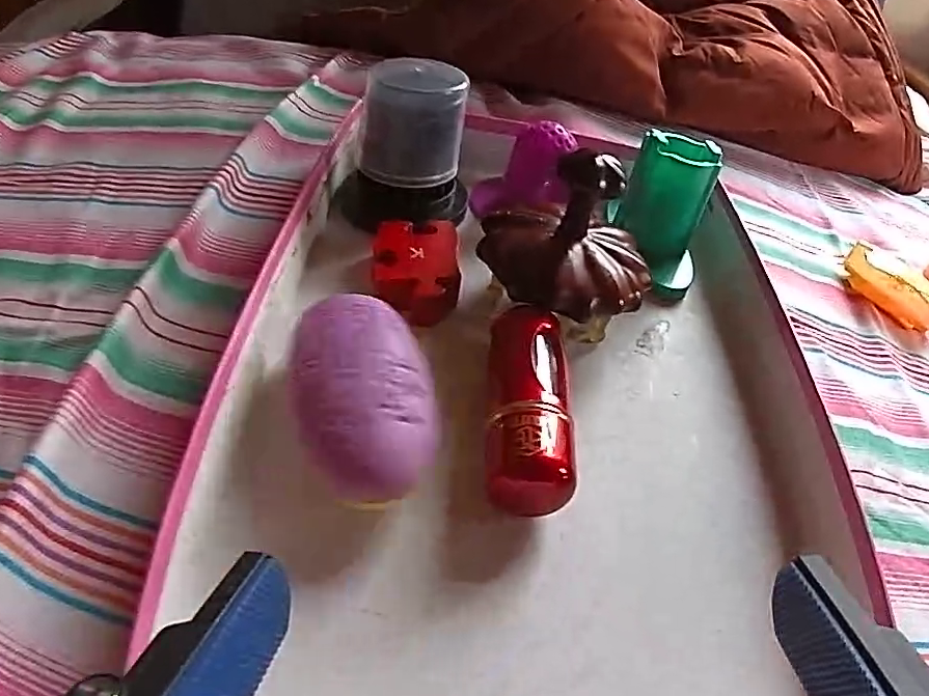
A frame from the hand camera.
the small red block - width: 3.3cm
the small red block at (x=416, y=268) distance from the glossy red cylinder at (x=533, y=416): 8.0cm
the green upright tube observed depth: 26.7cm
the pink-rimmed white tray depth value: 21.6cm
